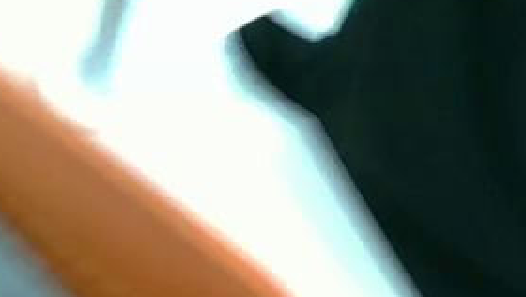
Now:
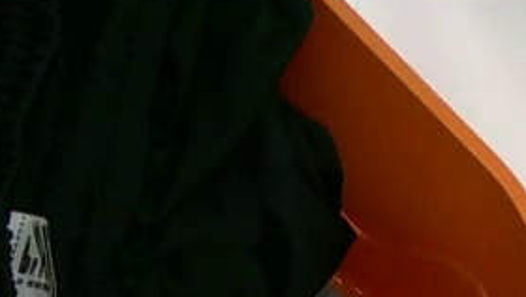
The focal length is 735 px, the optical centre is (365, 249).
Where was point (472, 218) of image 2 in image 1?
out of view
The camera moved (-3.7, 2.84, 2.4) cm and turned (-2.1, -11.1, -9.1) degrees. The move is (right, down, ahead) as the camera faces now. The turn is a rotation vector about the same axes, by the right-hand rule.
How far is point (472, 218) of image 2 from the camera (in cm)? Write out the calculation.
In image 1: out of view, so can't triangulate
Depth ≈ 29.3 cm
